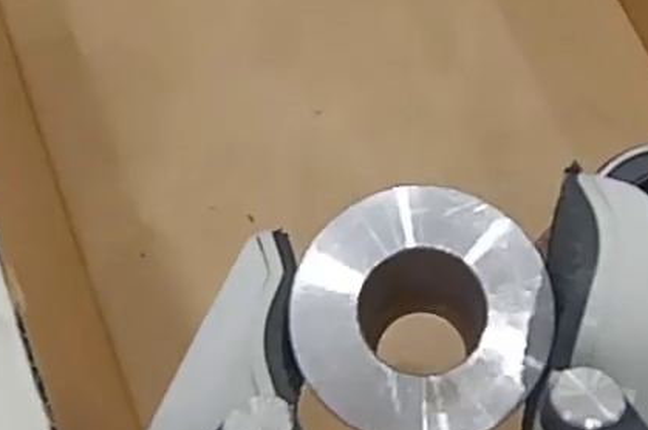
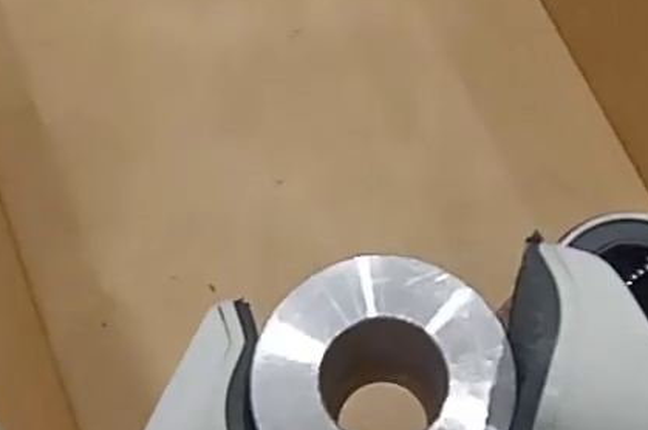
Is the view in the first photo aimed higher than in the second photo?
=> No.
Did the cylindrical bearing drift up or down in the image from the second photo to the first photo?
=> Up.
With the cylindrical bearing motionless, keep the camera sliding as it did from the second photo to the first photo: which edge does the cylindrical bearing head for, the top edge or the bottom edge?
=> The top edge.
